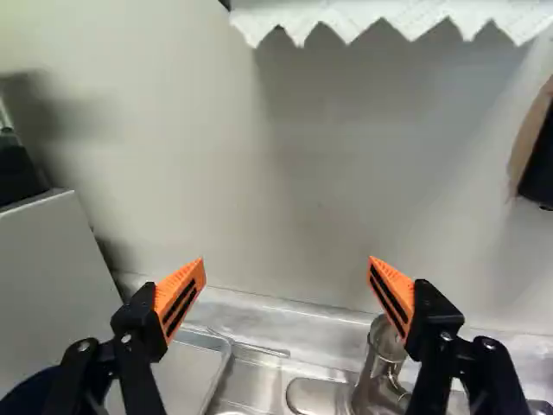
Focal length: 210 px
<question>The spot at column 347, row 402 is how far from the camera (inches)? Format: JSON</question>
<answer>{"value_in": 12.9}</answer>
<question>The spot at column 181, row 345 is how far from the camera (inches)? Format: JSON</question>
<answer>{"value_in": 16.6}</answer>
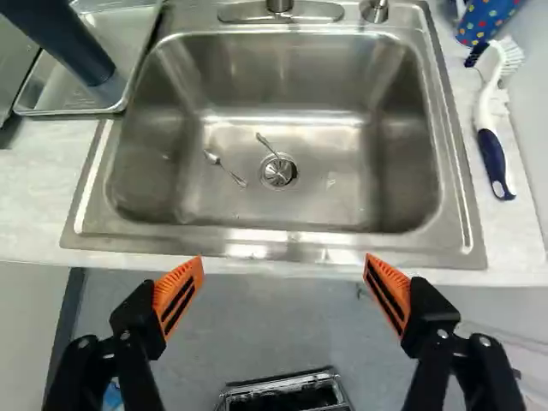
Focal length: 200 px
<question>The spot at column 352, row 383 is how far from the camera (inches)? Format: JSON</question>
<answer>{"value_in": 39.6}</answer>
<question>The spot at column 119, row 179 is how far from the camera (inches)? Format: JSON</question>
<answer>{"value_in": 13.9}</answer>
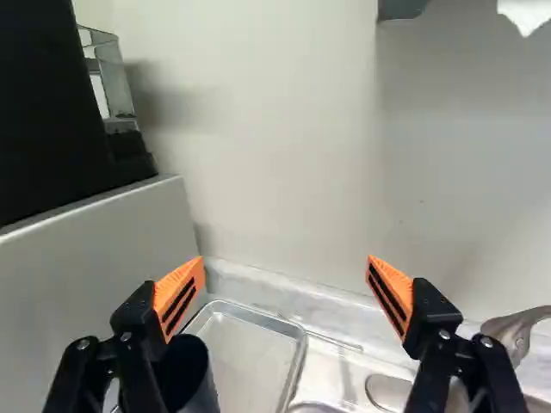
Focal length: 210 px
<question>The spot at column 80, row 169 is how far from the camera (inches)? Format: JSON</question>
<answer>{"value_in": 9.5}</answer>
<question>The spot at column 384, row 385 is how far from the camera (inches)? Format: JSON</question>
<answer>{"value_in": 13.4}</answer>
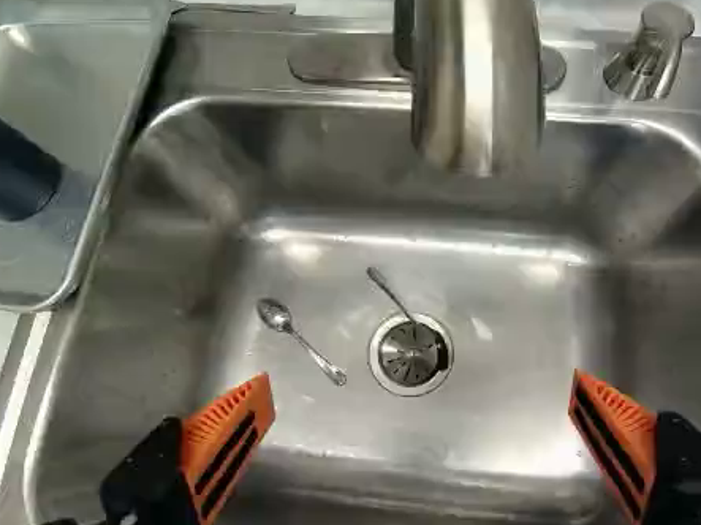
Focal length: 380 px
<question>The spot at column 423, row 101 is how far from the camera (inches)? Format: JSON</question>
<answer>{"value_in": 5.7}</answer>
<question>The spot at column 135, row 418 is how far from the camera (inches)? Format: JSON</question>
<answer>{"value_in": 16.3}</answer>
